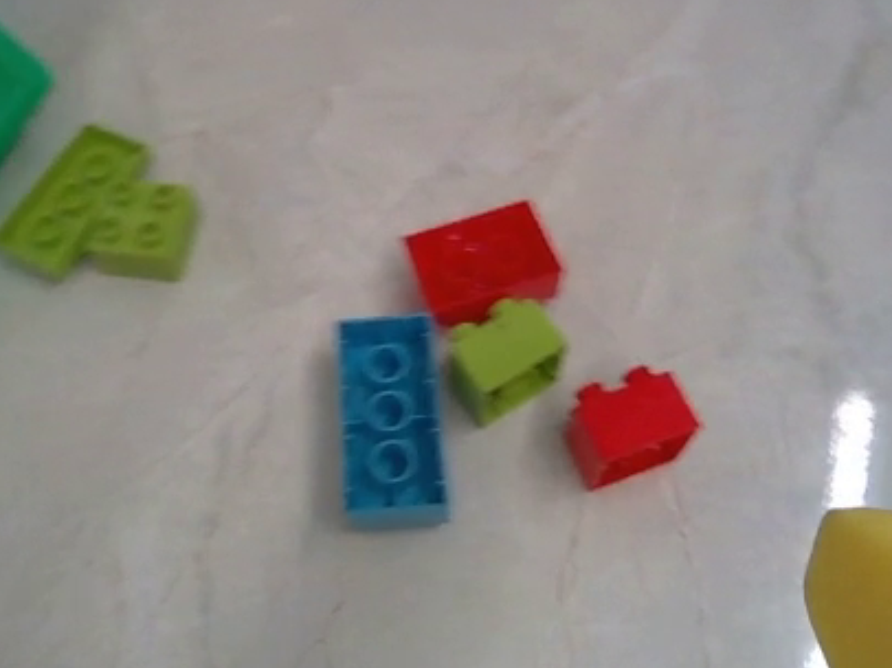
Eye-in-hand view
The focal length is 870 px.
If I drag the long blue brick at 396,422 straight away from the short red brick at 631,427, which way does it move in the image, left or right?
left
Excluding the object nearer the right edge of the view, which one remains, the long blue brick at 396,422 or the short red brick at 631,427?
the long blue brick
